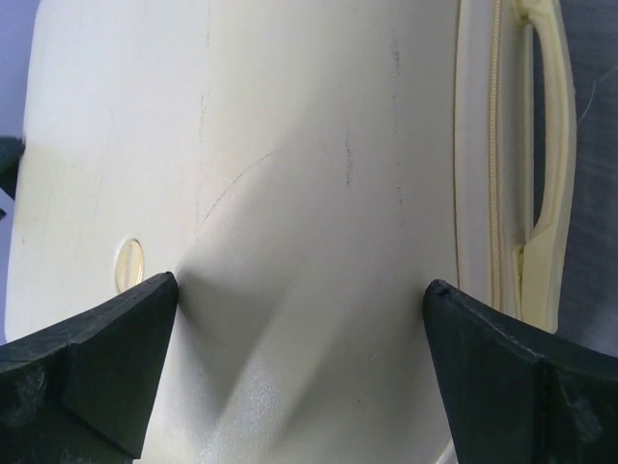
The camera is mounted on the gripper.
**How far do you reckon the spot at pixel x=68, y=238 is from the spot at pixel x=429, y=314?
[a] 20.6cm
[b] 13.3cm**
a

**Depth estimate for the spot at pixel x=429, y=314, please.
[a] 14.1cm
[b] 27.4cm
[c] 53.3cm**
a

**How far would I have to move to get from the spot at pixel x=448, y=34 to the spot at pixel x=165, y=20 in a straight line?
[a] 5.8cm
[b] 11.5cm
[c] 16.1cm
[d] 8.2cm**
b

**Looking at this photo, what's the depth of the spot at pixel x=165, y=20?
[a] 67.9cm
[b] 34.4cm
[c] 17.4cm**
c

